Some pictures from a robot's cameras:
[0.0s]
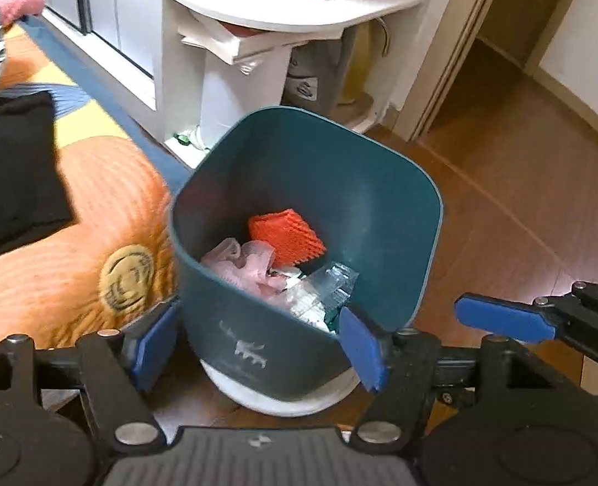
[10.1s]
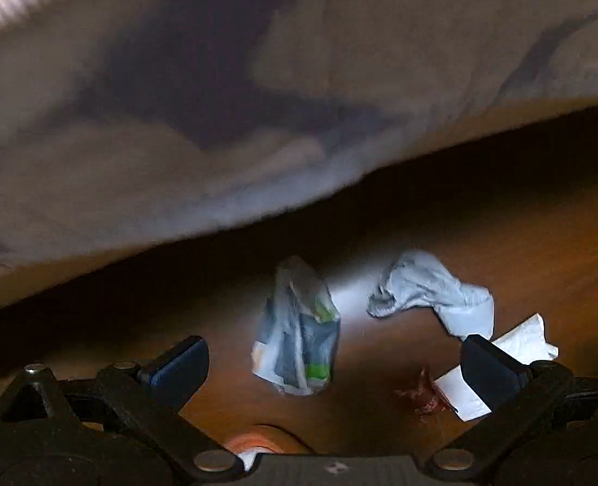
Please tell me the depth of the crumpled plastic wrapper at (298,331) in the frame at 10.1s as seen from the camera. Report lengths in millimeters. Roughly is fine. I'd say 353 millimeters.
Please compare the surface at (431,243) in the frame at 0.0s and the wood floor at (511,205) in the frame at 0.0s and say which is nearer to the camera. That's the surface at (431,243) in the frame at 0.0s.
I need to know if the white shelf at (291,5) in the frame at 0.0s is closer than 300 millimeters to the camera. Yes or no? no
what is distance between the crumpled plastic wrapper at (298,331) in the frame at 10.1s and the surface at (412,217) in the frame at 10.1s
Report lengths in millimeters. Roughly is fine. About 143 millimeters apart.
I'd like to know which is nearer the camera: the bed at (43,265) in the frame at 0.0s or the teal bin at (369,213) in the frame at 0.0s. Going with the bed.
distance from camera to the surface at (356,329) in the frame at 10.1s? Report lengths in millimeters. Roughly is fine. That's 353 millimeters.
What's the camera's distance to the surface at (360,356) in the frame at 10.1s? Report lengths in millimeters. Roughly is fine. The depth is 351 millimeters.
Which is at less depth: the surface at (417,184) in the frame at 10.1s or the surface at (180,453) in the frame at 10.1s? The surface at (180,453) in the frame at 10.1s, by the look of it.
